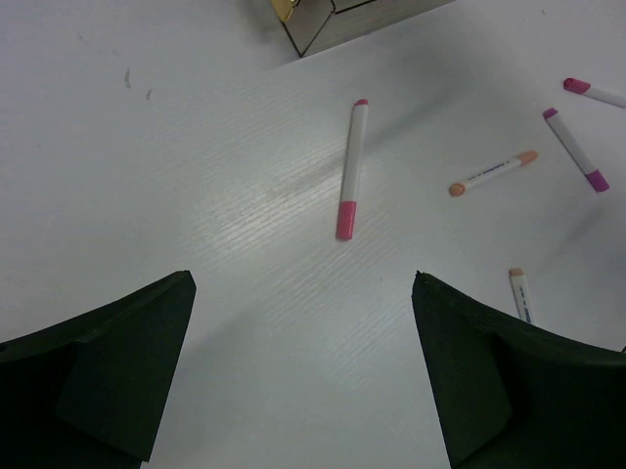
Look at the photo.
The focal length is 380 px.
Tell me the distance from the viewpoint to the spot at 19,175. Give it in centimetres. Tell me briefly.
The z-distance from the camera to the spot at 19,175 is 23.5 centimetres.
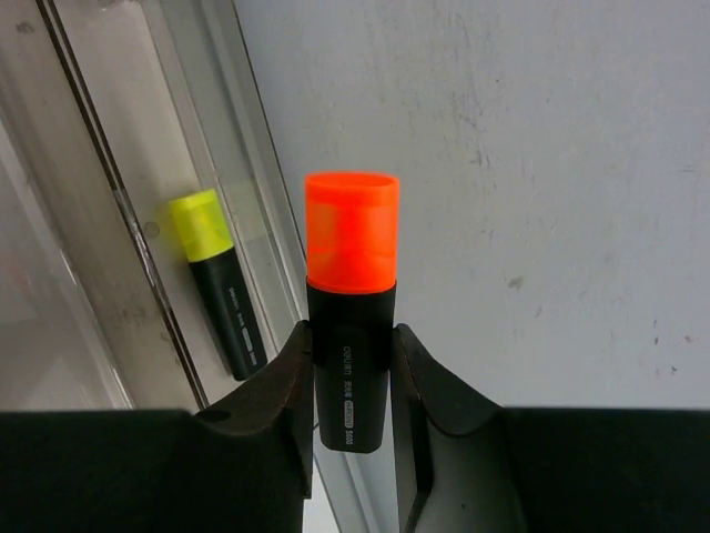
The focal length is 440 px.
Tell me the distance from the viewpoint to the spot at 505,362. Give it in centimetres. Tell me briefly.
The z-distance from the camera to the spot at 505,362 is 28.4 centimetres.
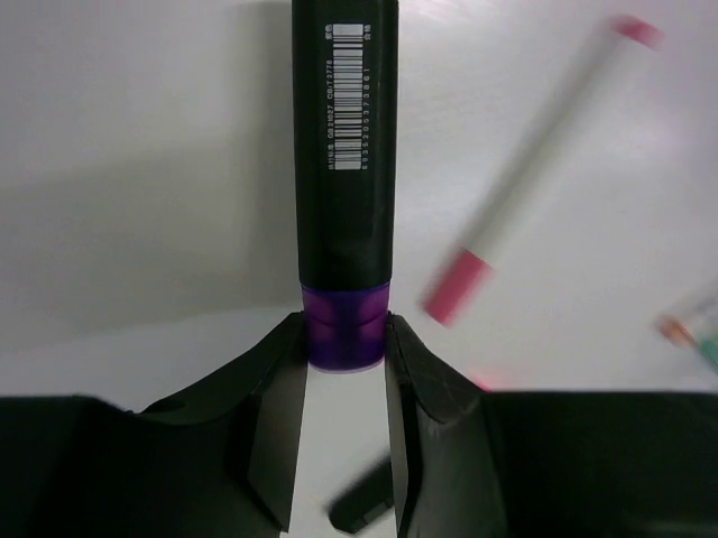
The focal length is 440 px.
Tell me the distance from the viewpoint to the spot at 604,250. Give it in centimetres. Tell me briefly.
The z-distance from the camera to the spot at 604,250 is 20.2 centimetres.
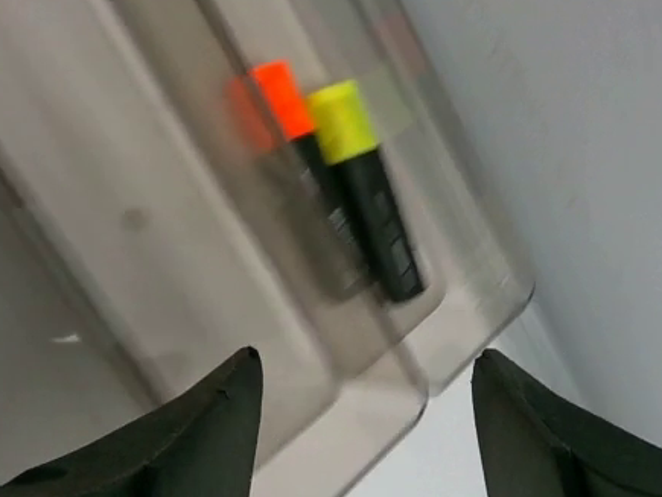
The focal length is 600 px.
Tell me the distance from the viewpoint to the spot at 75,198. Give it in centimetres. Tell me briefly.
The z-distance from the camera to the spot at 75,198 is 22.4 centimetres.
